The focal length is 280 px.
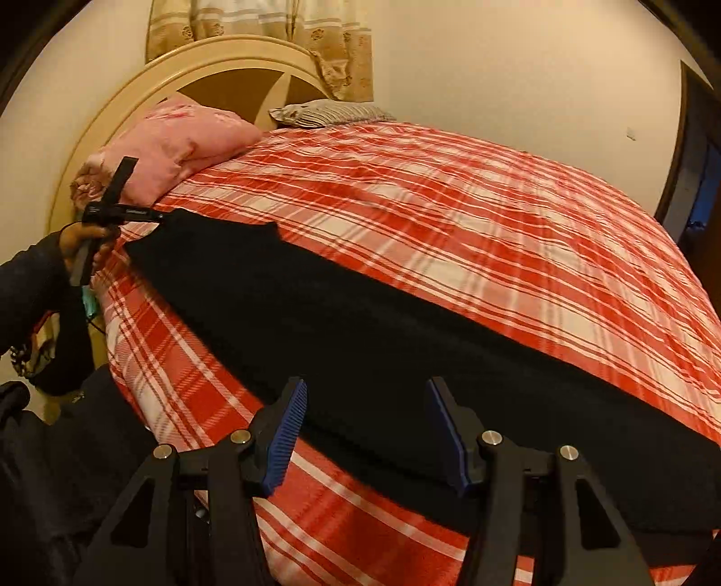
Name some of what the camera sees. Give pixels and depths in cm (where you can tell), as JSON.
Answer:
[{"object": "striped pillow", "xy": [329, 113], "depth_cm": 105.3}, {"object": "cream headboard", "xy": [216, 68]}, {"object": "pants", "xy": [361, 325], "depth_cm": 23.6}]

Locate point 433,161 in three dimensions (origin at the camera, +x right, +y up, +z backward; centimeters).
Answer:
(18.4, 39.0, -63.7)

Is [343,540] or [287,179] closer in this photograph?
[343,540]

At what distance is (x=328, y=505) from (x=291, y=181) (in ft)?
1.795

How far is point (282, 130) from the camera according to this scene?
1015mm

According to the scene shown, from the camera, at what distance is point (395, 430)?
0.555ft

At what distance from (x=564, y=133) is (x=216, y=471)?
2.408m

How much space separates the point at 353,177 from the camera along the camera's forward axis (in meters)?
0.517

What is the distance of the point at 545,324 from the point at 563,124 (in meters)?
2.162

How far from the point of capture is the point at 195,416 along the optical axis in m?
0.188

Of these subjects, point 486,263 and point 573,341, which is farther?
point 486,263

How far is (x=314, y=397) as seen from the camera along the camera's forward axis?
0.192 metres

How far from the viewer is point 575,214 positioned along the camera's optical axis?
473 mm

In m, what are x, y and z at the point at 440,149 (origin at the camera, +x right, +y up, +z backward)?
(0.246, 0.513, -0.759)

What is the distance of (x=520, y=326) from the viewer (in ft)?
0.792

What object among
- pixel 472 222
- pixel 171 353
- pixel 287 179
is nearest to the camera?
pixel 171 353

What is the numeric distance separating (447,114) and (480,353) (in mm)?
2067

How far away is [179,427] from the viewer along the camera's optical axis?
18.5cm
